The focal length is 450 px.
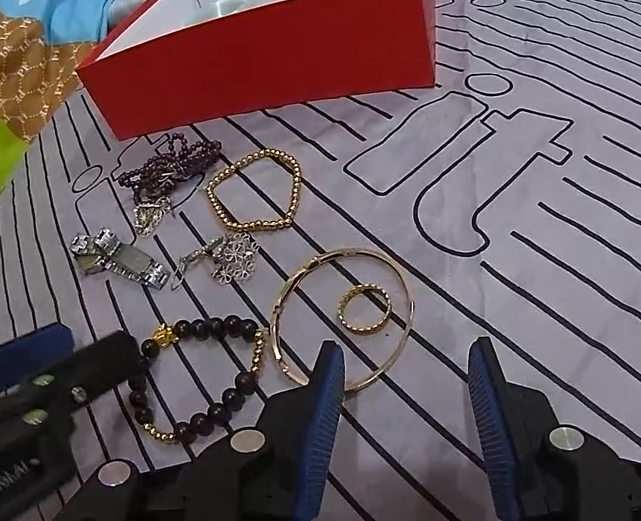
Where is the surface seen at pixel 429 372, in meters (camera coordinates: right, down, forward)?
(0.036, 0.038, 0.147)

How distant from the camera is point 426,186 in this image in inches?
7.56

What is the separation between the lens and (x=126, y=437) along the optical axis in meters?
0.169

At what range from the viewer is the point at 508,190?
0.582 ft

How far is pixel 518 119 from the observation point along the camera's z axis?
7.80 inches

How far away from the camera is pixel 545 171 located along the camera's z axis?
17.7 centimetres

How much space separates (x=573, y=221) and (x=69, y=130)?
390 mm

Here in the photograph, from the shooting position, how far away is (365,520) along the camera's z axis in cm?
12.5

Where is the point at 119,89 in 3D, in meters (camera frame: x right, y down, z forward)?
(-0.136, -0.108, 0.263)

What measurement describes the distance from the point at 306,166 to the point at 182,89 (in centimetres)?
10.5

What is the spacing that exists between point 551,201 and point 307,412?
13.4 cm

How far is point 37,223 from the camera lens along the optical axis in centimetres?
28.0

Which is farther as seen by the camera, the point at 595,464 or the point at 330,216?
the point at 330,216

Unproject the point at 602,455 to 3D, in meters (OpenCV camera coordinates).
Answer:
(0.048, 0.036, 0.064)

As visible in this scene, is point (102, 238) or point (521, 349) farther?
point (102, 238)

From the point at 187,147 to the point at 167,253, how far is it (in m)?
0.064

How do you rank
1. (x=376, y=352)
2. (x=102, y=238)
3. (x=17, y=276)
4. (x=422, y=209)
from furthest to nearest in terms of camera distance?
(x=17, y=276) → (x=102, y=238) → (x=422, y=209) → (x=376, y=352)

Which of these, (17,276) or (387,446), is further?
(17,276)

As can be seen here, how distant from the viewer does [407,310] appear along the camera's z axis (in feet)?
0.536

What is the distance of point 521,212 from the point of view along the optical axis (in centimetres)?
16.9

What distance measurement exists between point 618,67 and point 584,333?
0.171 metres

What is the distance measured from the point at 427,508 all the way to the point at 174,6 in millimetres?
412

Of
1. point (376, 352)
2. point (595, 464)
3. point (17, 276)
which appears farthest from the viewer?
point (17, 276)
